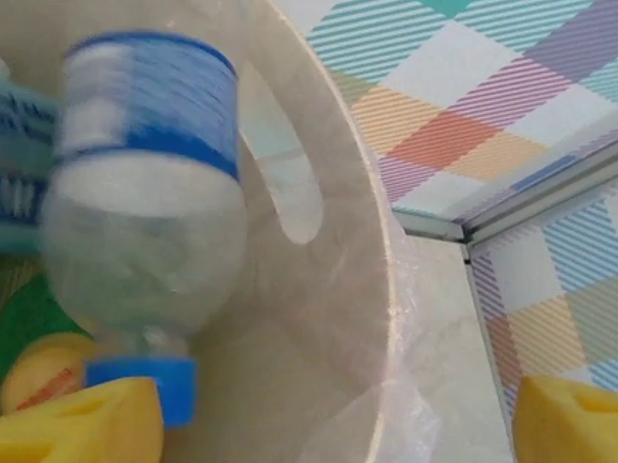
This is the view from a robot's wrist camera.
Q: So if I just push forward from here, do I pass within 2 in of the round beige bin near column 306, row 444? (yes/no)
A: no
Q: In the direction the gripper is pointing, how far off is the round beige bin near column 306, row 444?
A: 2.1 in
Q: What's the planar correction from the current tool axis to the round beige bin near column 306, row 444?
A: left 0.3 in and down 2.9 in
